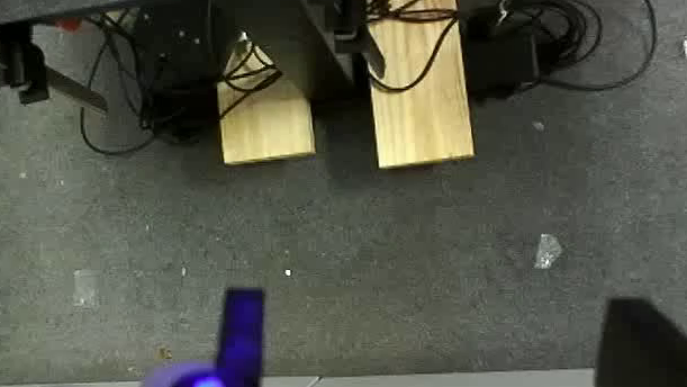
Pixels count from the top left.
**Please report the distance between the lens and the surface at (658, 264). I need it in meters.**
1.186 meters

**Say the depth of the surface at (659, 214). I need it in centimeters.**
119.3 centimeters

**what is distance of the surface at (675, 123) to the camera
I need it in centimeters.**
120.5 centimeters

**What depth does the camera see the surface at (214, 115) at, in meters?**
1.265 meters

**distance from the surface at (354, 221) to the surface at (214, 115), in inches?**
10.6 inches

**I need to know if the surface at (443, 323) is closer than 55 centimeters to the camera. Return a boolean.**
False

